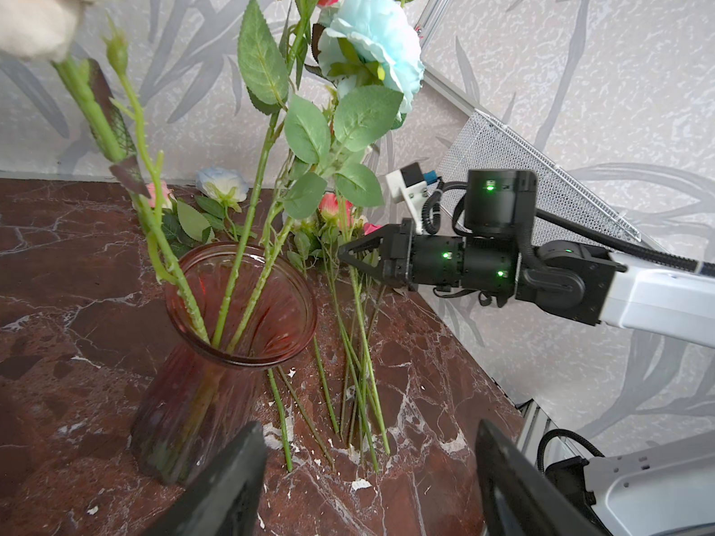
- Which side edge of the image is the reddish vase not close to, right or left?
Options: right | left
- right
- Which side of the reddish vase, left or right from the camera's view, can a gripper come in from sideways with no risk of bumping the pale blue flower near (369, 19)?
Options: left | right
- left
